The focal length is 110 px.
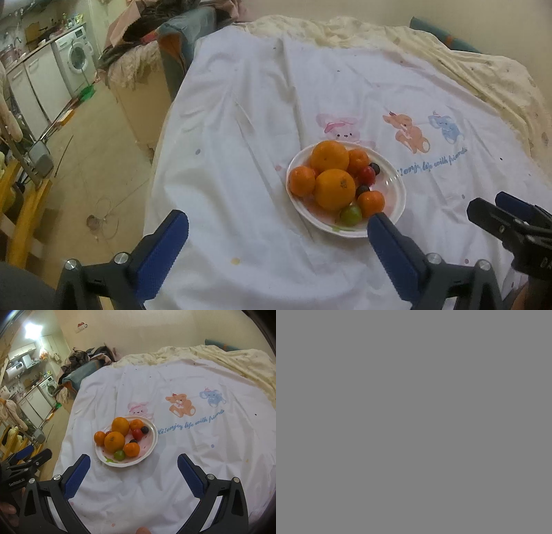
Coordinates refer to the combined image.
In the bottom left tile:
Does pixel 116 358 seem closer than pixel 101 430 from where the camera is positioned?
No

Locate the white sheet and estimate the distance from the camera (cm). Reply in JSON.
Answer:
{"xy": [198, 448], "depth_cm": 24.7}

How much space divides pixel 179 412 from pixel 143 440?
16.1 centimetres

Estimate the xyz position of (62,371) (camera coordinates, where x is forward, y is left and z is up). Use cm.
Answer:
(68.6, 62.6, 46.3)

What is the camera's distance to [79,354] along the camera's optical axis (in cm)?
69.0

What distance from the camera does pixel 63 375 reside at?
27.42 inches

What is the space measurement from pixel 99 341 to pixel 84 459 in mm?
1684

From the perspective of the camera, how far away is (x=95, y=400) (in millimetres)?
537

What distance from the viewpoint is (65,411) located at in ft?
5.92

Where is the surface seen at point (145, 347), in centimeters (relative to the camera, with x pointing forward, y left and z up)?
(126.0, -16.4, 113.7)

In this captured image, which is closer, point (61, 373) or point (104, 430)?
point (104, 430)

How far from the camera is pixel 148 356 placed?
88.3 cm

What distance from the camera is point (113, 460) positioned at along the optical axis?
0.941ft

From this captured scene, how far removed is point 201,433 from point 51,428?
7.140ft

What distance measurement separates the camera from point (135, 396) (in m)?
0.49

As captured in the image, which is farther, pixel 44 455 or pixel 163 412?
pixel 163 412

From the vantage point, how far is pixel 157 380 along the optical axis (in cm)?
53.4

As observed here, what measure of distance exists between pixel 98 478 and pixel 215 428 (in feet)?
1.23
